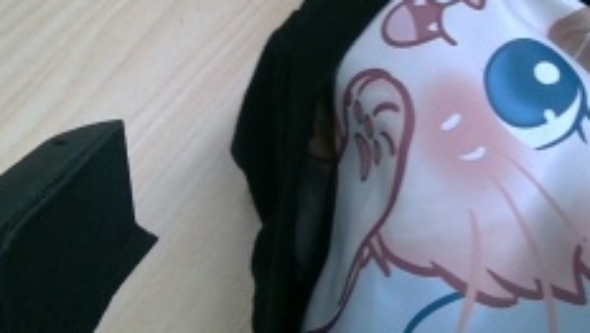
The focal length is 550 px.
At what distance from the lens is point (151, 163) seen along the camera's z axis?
204mm

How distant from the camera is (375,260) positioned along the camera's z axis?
116mm

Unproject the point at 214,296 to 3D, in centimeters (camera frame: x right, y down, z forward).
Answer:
(-2.6, 4.2, 18.5)

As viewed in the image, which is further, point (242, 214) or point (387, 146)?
point (242, 214)

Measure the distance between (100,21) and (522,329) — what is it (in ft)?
0.657

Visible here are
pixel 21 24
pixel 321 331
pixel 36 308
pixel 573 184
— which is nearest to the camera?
pixel 36 308

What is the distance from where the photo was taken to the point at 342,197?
14.4cm

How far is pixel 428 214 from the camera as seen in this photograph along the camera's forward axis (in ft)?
0.358

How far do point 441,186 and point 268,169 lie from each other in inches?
2.59

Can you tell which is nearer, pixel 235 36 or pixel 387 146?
pixel 387 146

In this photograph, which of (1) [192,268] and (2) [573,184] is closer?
(2) [573,184]

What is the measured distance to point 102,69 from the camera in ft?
0.722

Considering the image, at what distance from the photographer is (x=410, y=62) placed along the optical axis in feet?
0.392

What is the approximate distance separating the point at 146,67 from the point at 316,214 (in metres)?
0.109

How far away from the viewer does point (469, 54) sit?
0.381 feet

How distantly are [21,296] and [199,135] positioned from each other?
144 mm

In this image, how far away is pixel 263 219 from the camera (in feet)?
0.586

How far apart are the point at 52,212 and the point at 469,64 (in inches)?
3.35

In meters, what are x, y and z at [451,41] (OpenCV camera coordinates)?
(0.034, -0.027, 0.118)

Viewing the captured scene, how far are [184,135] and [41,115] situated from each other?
0.054m

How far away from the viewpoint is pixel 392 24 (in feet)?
0.414

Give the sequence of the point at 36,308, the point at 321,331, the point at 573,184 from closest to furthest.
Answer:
the point at 36,308 < the point at 573,184 < the point at 321,331

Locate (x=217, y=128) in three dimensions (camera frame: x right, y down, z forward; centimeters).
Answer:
(-2.9, -1.5, 21.1)
